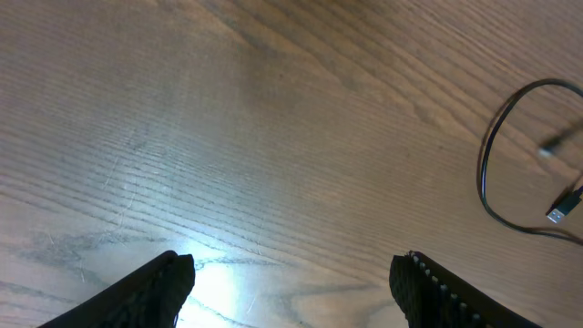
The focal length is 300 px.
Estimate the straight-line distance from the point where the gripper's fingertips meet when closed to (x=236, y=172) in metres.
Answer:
0.177

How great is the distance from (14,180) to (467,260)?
44.9 cm

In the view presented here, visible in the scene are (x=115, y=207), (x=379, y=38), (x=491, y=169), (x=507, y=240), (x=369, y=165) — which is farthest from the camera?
(x=507, y=240)

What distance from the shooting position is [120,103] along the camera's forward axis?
9.08 inches

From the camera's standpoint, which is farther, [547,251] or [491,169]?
[547,251]

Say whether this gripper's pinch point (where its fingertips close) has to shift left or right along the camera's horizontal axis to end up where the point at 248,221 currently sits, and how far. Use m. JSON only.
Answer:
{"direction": "left", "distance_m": 0.041}

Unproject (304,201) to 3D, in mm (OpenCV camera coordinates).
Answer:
(10, 36, 284)

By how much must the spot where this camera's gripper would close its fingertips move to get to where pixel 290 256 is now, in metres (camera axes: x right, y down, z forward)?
(-0.003, 0.057, 0.197)

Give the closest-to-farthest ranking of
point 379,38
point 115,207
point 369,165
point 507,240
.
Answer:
point 115,207, point 379,38, point 369,165, point 507,240

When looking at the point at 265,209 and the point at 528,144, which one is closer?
the point at 265,209

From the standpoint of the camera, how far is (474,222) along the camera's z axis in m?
0.337

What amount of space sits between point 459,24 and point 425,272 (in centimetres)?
28.8

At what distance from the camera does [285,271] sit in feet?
0.967

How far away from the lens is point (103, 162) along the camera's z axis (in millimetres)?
237

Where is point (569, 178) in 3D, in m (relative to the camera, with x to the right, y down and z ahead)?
(0.336, 0.016, 0.356)

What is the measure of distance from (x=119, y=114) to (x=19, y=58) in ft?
0.238

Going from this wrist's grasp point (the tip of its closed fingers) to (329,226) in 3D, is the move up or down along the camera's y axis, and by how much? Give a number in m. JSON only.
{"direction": "down", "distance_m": 0.028}

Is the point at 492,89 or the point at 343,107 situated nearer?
the point at 343,107

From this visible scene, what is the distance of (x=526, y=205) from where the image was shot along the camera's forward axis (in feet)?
1.147

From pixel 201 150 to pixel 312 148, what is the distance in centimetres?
9.9

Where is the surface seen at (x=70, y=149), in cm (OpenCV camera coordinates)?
(-17.5, -1.2, 22.9)

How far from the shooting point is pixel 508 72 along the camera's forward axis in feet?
1.000

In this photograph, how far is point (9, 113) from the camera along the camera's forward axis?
216mm

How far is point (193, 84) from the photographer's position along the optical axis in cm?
24.0

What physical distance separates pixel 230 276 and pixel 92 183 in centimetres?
14.5

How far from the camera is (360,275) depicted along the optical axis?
317mm

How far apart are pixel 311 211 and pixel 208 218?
9.7 cm
